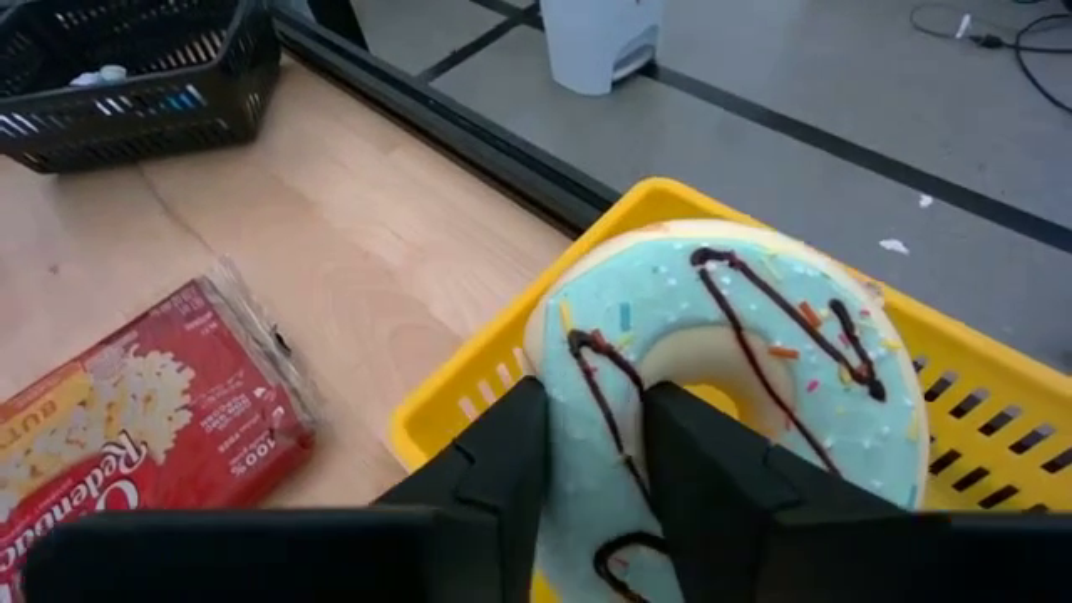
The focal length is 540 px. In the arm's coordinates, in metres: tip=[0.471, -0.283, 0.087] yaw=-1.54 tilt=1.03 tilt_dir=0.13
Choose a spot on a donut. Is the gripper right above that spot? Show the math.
Donut: at (700, 302)
Where the gripper would land: (591, 396)
Offset right in the image ≈ 0.020 m
Offset up in the image ≈ 0.004 m
Image right, in the arm's axes = (cos(yaw), sin(yaw)) = (cos(-1.54), sin(-1.54)) = (0.031, -1.000)
Image up, in the arm's axes = (-sin(yaw), cos(yaw)) = (1.000, 0.031)
Move = offset right * image right + offset up * image up = 0.020 * (0.031, -1.000) + 0.004 * (1.000, 0.031) = (0.005, -0.020) m
Target = tip + move = (0.471, -0.283) + (0.005, -0.020) = (0.476, -0.303) m
Length of the move = sqrt(0.005^2 + (-0.020)^2) = 0.021 m
Lined up (within 0.02 m)? 0.021 >= 0.02, so no
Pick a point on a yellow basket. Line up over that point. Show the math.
Yellow basket: at (999, 396)
Where the gripper would land: (591, 396)
Offset right in the image ≈ 0.095 m
Offset up in the image ≈ 0.009 m
Image right, in the arm's axes = (cos(yaw), sin(yaw)) = (cos(-1.54), sin(-1.54)) = (0.031, -1.000)
Image up, in the arm's axes = (-sin(yaw), cos(yaw)) = (1.000, 0.031)
Move = offset right * image right + offset up * image up = 0.095 * (0.031, -1.000) + 0.009 * (1.000, 0.031) = (0.012, -0.095) m
Target = tip + move = (0.471, -0.283) + (0.012, -0.095) = (0.483, -0.378) m
Length of the move = sqrt(0.012^2 + (-0.095)^2) = 0.096 m
Lined up to begin with (within 0.02 m)? 0.096 >= 0.02, so no
